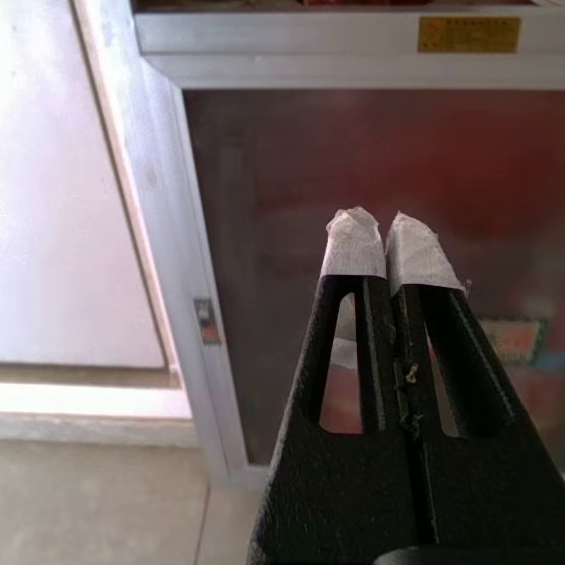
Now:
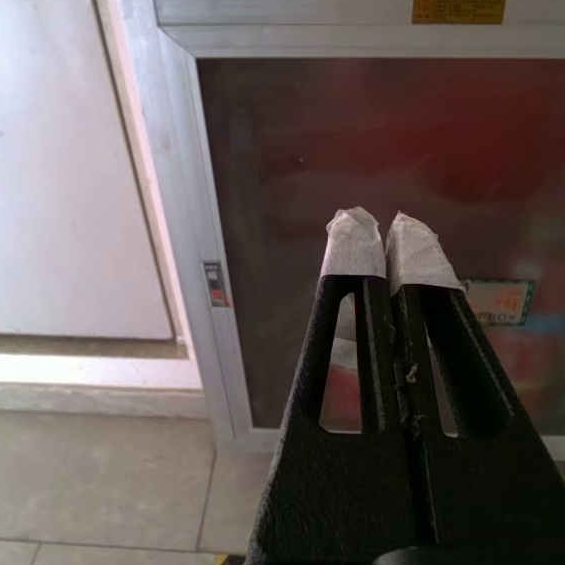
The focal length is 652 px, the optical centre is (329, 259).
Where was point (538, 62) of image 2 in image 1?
[554, 93]
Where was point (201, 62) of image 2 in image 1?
[188, 93]
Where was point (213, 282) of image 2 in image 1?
[204, 320]
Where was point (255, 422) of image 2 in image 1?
[250, 459]
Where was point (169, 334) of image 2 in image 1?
[161, 362]
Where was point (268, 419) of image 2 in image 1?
[263, 456]
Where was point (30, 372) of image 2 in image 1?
[17, 401]
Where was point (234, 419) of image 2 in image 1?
[228, 456]
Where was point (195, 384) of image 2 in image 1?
[188, 415]
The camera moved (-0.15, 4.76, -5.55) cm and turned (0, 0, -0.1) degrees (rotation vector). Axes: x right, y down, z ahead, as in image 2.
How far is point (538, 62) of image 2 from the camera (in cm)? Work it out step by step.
In image 1: (554, 93)
Lens distortion: small
With the camera's turn undone = (554, 93) rotated by (0, 0, 0.1) degrees = (554, 93)
Shift in y = 93 - 62 = 31 px
Pixels from centre = 93 - 259 = -166 px
Depth = (focal length * move down - pixels from centre * move ahead) / shift = (652 * 4.76 - (-166) * (-5.55)) / 31 = (3103.52 - 921.3) / 31 = 2182.22 / 31 = 70.4 cm
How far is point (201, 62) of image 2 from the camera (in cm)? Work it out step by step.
In image 1: (188, 93)
Lens distortion: small
With the camera's turn undone = (188, 93) rotated by (0, 0, 0.1) degrees = (188, 93)
Shift in y = 93 - 62 = 31 px
Pixels from centre = 93 - 259 = -166 px
Depth = (focal length * move down - pixels from centre * move ahead) / shift = (652 * 4.76 - (-166) * (-5.55)) / 31 = (3103.52 - 921.3) / 31 = 2182.22 / 31 = 70.4 cm
